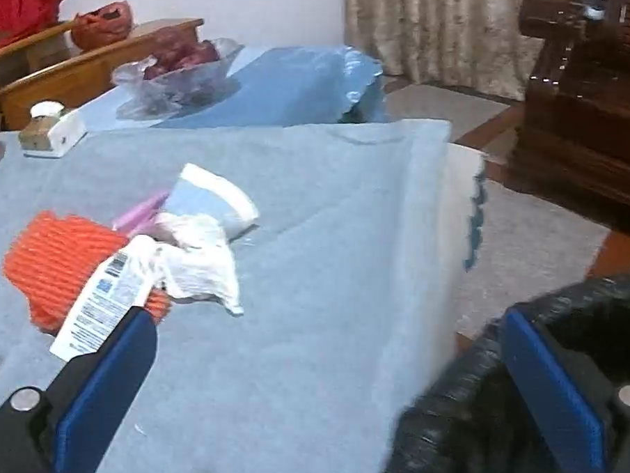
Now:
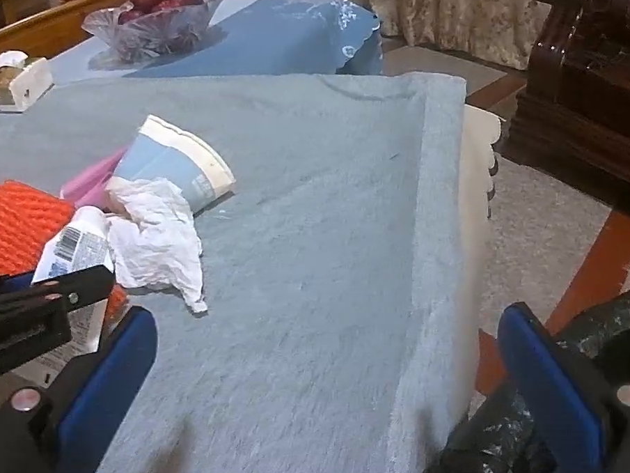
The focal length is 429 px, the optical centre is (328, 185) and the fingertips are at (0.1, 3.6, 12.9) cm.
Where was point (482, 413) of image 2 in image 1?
[444, 375]
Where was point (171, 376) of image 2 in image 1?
[212, 362]
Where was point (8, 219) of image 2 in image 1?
[70, 245]
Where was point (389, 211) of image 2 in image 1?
[380, 236]
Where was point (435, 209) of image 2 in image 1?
[414, 233]
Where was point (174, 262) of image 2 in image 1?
[216, 276]
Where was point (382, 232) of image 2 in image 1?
[375, 253]
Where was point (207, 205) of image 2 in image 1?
[238, 234]
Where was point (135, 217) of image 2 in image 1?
[181, 243]
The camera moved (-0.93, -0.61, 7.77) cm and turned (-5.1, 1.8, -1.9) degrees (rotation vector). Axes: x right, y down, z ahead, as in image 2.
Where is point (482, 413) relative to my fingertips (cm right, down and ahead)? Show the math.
In image 1: (444, 375)
Lens distortion: too large to triangulate
Depth by eye ~ 15.2 cm
Right of the camera ~ 6.4 cm
Down from the camera ~ 9.5 cm
From the fingertips = (right, down, depth) - fingertips = (6.4, 9.5, 15.2) - (0.1, 3.6, 12.9) = (6.3, 5.9, 2.3) cm
Is that point where the fingertips would close? no
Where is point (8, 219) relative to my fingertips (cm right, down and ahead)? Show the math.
In image 1: (70, 245)
Lens distortion: too large to triangulate
Depth by eye ~ 21.5 cm
Right of the camera ~ -20.2 cm
Down from the camera ~ 2.1 cm
From the fingertips = (right, down, depth) - fingertips = (-20.2, 2.1, 21.5) - (0.1, 3.6, 12.9) = (-20.3, -1.5, 8.6) cm
Is that point where the fingertips would close? no
